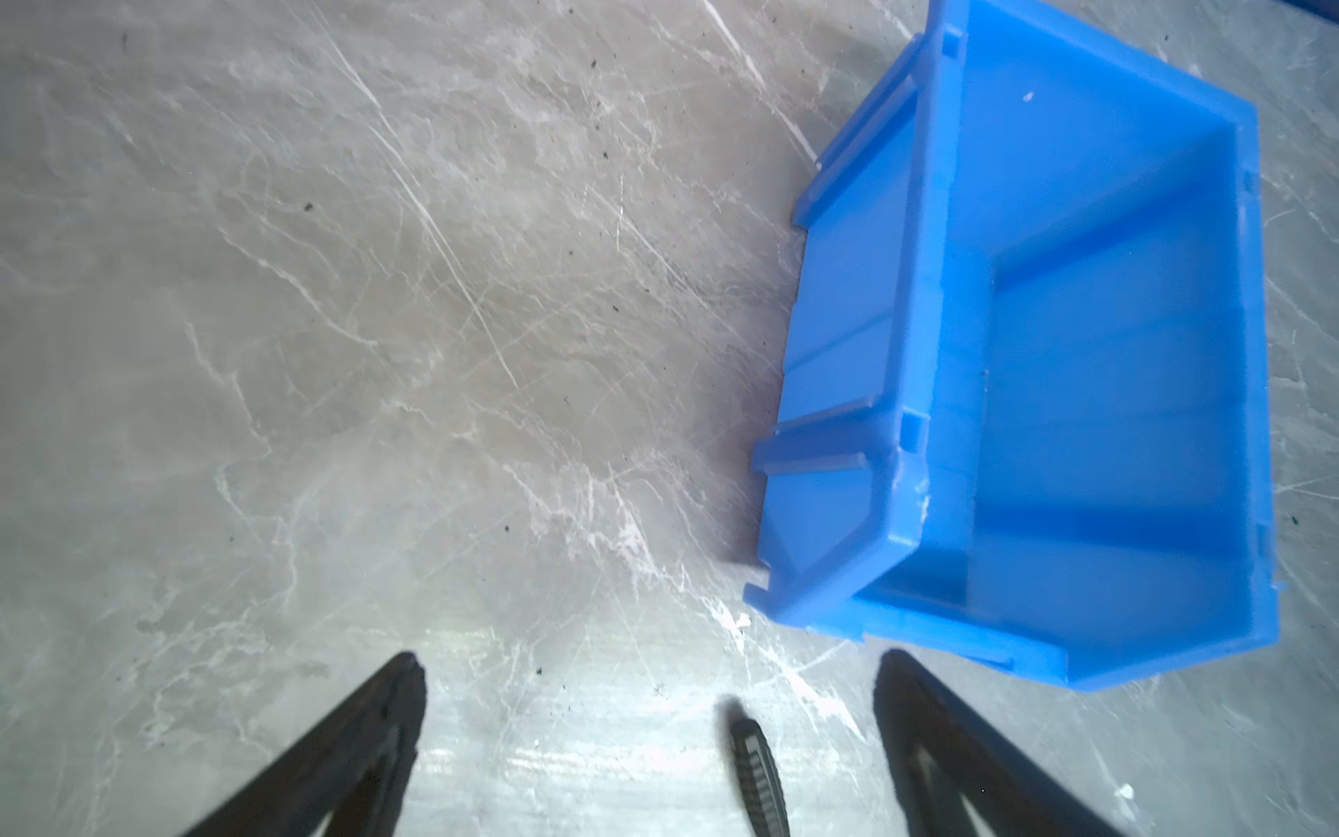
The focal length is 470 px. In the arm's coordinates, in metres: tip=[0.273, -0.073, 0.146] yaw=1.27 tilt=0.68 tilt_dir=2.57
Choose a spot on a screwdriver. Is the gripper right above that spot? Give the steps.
Screwdriver: pixel (757, 778)
Where the gripper would land: (592, 580)
Offset right in the image ≈ 0.078 m
Offset up in the image ≈ -0.085 m
Image right, in the arm's axes = (cos(yaw), sin(yaw)) = (cos(1.27), sin(1.27)) = (0.296, 0.955)
Image up, in the arm's axes = (-sin(yaw), cos(yaw)) = (-0.955, 0.296)
Move = offset right × image right + offset up × image up = 0.078 × (0.296, 0.955) + (-0.085) × (-0.955, 0.296) = (0.104, 0.049) m
Target = tip + move = (0.273, -0.073) + (0.104, 0.049) = (0.377, -0.024) m
Length of the move = √(0.104² + 0.049²) = 0.115 m
Lined up (within 0.02 m)? 0.115 ≥ 0.02, so no
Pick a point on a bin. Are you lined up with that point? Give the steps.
Bin: pixel (1086, 363)
Where the gripper would land: (592, 580)
Offset right in the image ≈ 0.231 m
Offset up in the image ≈ 0.094 m
Image right, in the arm's axes = (cos(yaw), sin(yaw)) = (cos(1.27), sin(1.27)) = (0.296, 0.955)
Image up, in the arm's axes = (-sin(yaw), cos(yaw)) = (-0.955, 0.296)
Move = offset right × image right + offset up × image up = 0.231 × (0.296, 0.955) + 0.094 × (-0.955, 0.296) = (-0.021, 0.248) m
Target = tip + move = (0.273, -0.073) + (-0.021, 0.248) = (0.252, 0.175) m
Length of the move = √((-0.021)² + 0.248²) = 0.249 m
Lined up (within 0.02 m)? 0.249 ≥ 0.02, so no
